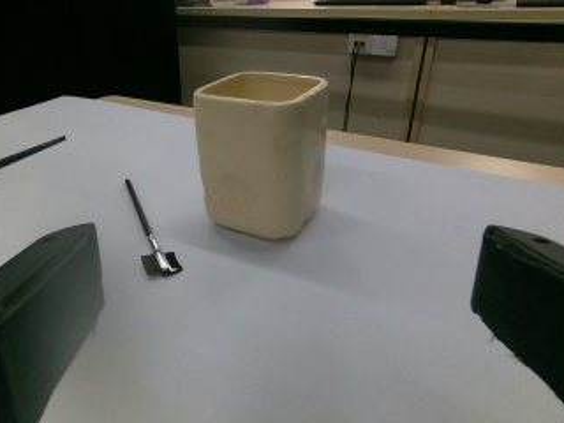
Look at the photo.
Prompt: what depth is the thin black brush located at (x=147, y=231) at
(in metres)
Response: ~0.301 m.

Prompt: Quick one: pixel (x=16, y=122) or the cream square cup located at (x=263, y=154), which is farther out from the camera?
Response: Pixel (x=16, y=122).

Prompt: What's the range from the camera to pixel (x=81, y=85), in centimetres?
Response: ~104.7 cm.

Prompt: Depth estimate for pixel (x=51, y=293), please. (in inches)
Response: ~2.5 in.

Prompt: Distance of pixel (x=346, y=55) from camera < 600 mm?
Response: No.

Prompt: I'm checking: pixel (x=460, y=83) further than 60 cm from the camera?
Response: Yes.

